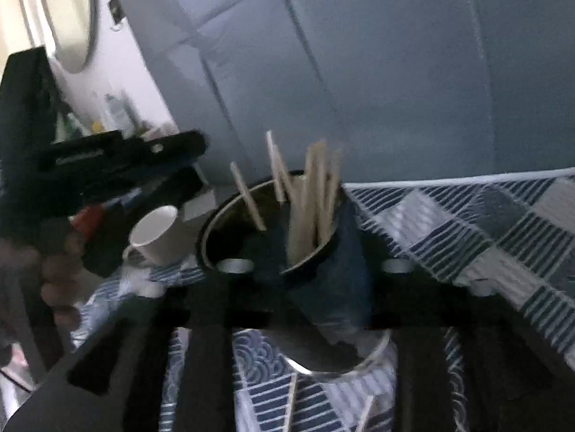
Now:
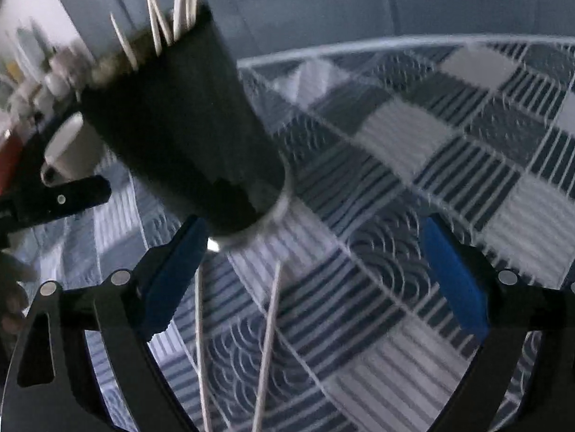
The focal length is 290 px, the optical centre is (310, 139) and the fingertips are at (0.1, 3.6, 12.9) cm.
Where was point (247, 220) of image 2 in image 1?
[348, 363]
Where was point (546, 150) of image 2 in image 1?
out of view
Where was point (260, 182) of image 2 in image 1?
[366, 336]
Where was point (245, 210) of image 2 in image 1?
[349, 357]
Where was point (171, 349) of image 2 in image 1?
out of view
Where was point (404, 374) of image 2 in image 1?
out of view
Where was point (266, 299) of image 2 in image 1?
[354, 423]
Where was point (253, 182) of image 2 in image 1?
[360, 337]
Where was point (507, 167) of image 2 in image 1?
out of view
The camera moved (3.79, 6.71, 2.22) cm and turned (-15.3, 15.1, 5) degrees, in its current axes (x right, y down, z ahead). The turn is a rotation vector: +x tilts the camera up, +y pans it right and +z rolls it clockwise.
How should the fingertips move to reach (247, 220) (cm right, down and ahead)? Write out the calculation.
Match in image 1: (348, 363)
Lens distortion: too large to triangulate
Depth ≈ 21.0 cm
Right of the camera ≈ -4.8 cm
Down from the camera ≈ 6.2 cm
Offset = (right, down, depth) - fingertips = (-4.8, 6.2, 21.0) - (0.1, 3.6, 12.9) = (-4.9, 2.6, 8.1) cm
If I closed now, would that point be between the fingertips? no
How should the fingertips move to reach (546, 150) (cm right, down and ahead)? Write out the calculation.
Match in image 1: out of view, so can't triangulate
Depth ≈ 19.8 cm
Right of the camera ≈ 21.3 cm
Down from the camera ≈ 1.0 cm
Offset = (right, down, depth) - fingertips = (21.3, 1.0, 19.8) - (0.1, 3.6, 12.9) = (21.2, -2.6, 6.9) cm
If I closed now, would that point be between the fingertips? no
